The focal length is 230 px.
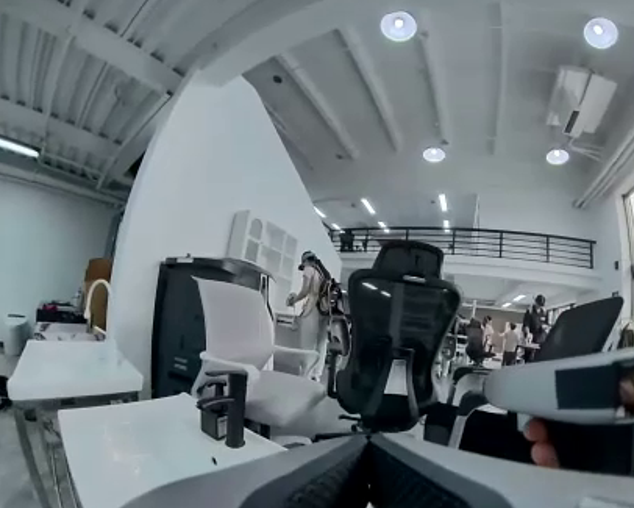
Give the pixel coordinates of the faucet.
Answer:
[99, 286]

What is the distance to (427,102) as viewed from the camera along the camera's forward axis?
14.857 ft

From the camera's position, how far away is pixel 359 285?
0.952 m

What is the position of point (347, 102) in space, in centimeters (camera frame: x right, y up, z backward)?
(57.6, 348.8, -518.3)

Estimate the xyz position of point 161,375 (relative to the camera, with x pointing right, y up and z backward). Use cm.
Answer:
(-98.0, -67.7, -121.7)

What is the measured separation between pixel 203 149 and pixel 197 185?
0.390 metres

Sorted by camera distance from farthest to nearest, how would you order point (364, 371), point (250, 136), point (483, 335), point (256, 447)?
point (483, 335) → point (250, 136) → point (364, 371) → point (256, 447)

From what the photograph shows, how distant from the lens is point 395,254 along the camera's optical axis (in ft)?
3.103

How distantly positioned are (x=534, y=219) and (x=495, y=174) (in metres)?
1.454

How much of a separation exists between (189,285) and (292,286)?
2143mm

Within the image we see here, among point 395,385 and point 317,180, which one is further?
point 317,180

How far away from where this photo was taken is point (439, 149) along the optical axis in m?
4.827

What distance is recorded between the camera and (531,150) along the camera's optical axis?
13.582 feet

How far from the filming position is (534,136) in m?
3.800

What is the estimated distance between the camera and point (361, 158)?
21.220 feet

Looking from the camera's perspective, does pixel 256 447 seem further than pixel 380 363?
No

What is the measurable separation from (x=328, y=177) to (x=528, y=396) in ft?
23.765

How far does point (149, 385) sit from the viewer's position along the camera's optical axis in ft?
3.956
